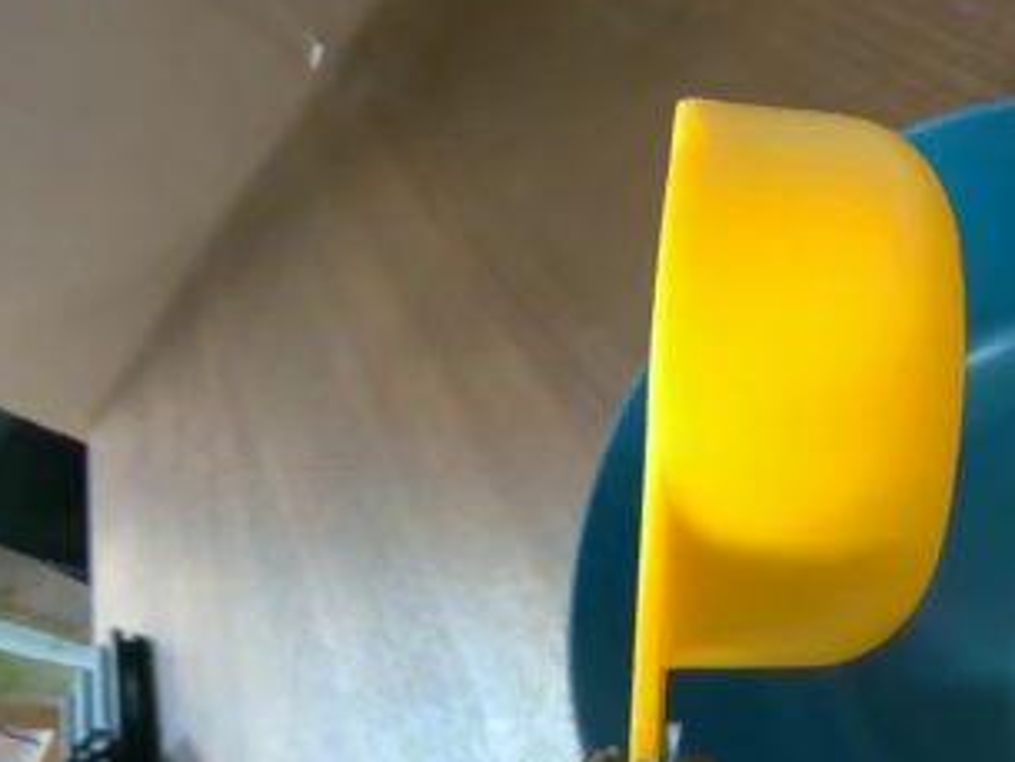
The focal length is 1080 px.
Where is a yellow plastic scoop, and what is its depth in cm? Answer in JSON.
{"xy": [803, 374], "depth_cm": 10.7}
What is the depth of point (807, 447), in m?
0.107
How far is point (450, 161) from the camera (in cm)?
64.3
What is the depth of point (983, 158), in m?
0.224
